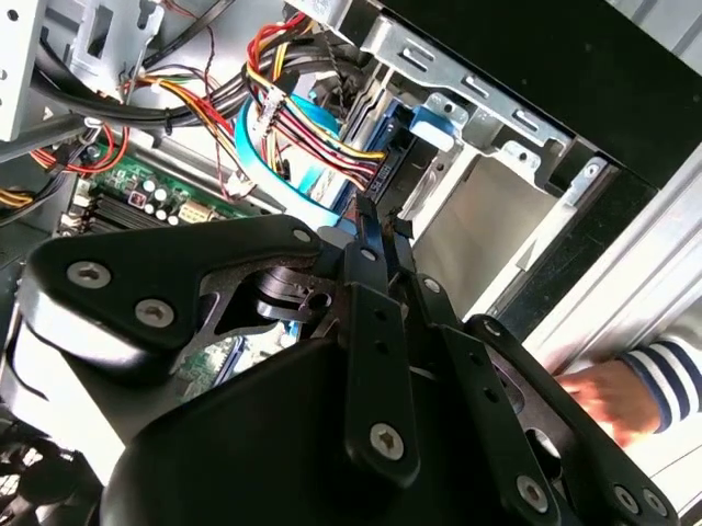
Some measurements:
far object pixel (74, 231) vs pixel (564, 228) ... Pixel (74, 231)
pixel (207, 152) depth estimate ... 32 cm
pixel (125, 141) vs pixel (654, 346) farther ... Pixel (654, 346)
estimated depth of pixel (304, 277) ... 11 cm
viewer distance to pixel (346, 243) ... 13 cm
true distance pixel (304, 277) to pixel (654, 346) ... 43 cm
